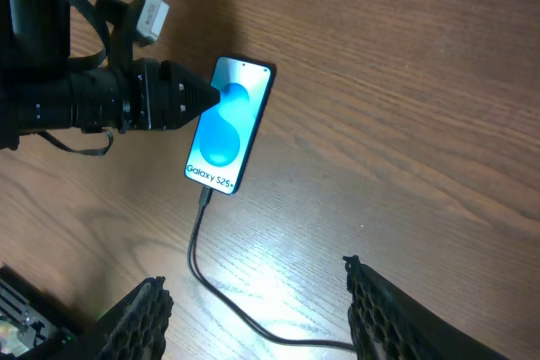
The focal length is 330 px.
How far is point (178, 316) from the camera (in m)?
0.44
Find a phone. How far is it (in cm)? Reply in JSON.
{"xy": [242, 75], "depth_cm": 37.6}
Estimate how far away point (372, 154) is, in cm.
34.0
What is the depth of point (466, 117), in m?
0.31
